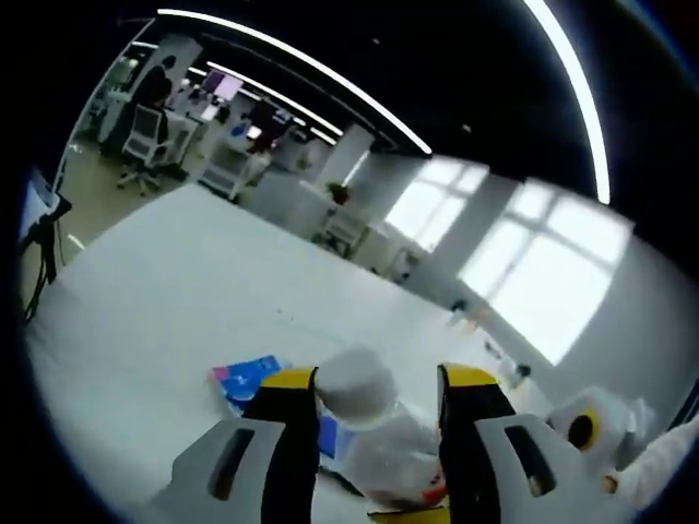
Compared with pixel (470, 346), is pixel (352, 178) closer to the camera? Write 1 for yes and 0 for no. 0
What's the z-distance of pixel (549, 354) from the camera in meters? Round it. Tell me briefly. About 1.7 meters.
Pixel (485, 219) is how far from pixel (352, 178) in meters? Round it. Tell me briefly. roughly 4.1 meters
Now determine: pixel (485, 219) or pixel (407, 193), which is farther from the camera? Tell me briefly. I think pixel (407, 193).
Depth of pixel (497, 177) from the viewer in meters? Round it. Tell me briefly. 2.9 meters or so.
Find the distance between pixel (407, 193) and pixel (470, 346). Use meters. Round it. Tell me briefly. Close to 3.8 meters.
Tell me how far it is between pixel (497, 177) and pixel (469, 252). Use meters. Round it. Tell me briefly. Approximately 1.3 meters.
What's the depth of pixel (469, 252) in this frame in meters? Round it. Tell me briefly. 2.9 meters, roughly.
